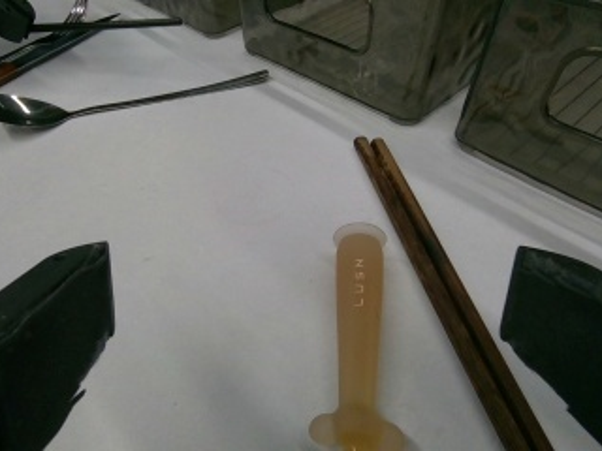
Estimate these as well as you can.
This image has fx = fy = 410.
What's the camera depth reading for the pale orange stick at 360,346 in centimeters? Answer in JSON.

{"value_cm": 13.6}

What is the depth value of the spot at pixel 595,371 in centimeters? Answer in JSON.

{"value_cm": 7.0}

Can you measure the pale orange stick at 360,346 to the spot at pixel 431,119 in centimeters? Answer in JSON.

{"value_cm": 15.0}

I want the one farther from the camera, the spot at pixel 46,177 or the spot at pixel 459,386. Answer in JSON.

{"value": "spot at pixel 46,177"}

